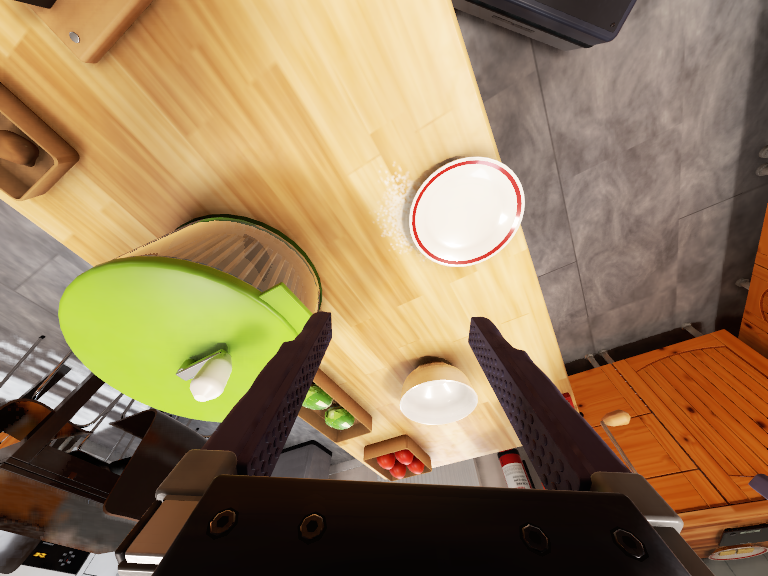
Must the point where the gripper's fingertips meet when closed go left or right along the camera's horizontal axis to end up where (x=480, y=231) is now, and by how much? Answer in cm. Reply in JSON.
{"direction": "right", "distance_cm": 11.8}

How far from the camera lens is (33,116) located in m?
0.294

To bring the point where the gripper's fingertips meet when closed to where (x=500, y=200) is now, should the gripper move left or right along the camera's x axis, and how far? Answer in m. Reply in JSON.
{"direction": "right", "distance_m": 0.134}

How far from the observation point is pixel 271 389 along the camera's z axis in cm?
9.6

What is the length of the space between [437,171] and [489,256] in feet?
0.446

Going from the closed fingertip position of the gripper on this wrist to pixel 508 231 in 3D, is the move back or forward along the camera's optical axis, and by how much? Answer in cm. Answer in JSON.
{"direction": "forward", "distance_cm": 19.4}

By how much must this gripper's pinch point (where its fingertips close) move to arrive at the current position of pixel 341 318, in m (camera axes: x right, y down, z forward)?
(-0.080, 0.027, 0.300)

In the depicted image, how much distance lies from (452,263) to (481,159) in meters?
0.133

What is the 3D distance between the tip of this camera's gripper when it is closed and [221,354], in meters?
0.199

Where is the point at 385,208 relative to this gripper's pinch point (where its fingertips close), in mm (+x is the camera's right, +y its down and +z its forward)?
(-8, -125, 193)

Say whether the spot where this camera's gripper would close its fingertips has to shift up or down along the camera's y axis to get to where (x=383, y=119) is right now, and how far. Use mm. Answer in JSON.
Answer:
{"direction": "up", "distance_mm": 205}

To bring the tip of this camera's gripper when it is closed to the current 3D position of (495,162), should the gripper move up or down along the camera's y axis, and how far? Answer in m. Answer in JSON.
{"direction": "up", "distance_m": 0.162}

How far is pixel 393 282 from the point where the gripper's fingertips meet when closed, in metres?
0.261

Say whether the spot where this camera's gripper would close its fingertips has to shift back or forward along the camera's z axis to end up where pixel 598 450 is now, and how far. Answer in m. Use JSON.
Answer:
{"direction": "back", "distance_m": 0.091}

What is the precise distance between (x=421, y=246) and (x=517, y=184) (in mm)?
131

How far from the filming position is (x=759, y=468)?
111.8cm

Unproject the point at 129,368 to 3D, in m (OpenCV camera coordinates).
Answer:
(-0.286, 0.090, 0.315)

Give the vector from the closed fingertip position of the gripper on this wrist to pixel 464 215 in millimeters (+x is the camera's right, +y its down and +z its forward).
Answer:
(94, -116, 193)

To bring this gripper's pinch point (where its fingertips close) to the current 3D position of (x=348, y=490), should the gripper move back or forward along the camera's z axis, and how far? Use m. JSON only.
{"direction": "back", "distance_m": 0.113}

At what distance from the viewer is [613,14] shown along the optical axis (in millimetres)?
731
